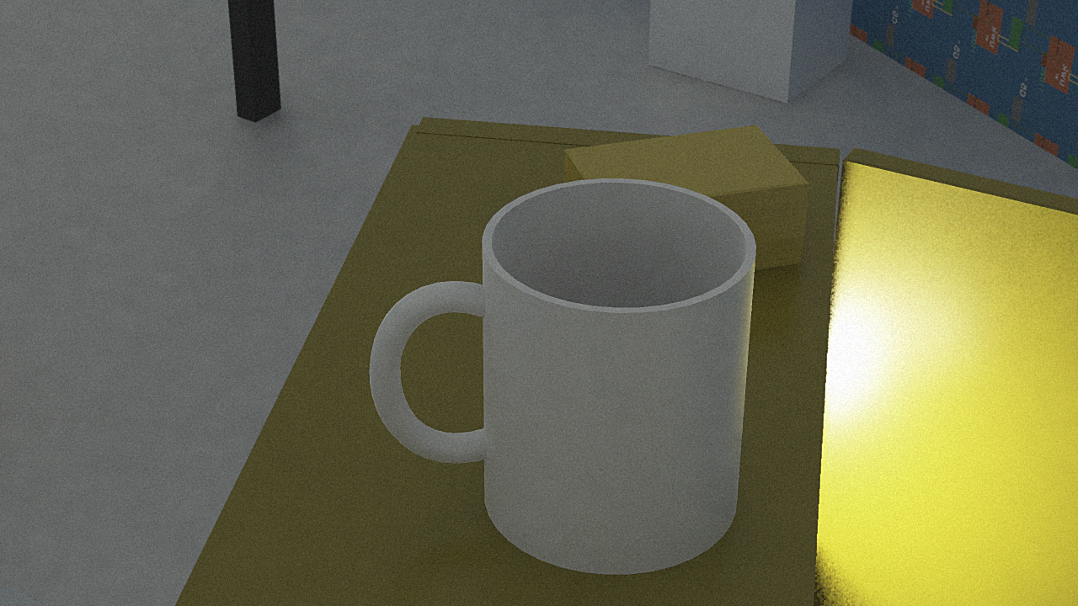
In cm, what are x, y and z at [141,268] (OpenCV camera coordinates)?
(-70.0, -6.2, 338.0)

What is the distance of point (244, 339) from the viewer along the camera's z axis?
10.436 feet

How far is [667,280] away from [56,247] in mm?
2936

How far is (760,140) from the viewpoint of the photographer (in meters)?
0.798

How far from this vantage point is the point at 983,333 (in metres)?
0.876

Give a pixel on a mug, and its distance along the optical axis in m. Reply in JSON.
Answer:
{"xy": [598, 385], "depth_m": 0.578}

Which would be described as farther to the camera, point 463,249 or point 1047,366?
point 1047,366

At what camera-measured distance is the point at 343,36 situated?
4.259 m

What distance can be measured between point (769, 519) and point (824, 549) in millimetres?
349

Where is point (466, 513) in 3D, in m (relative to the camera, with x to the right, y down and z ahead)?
(-0.024, 0.071, 0.642)

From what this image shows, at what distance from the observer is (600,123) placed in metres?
3.892

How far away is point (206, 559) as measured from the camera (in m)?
0.620

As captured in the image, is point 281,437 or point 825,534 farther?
point 825,534

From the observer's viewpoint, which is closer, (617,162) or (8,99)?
(617,162)

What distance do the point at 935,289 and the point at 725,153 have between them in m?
0.149

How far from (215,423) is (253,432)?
0.066 m

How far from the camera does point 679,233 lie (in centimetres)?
63.8

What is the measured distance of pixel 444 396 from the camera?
70.2cm
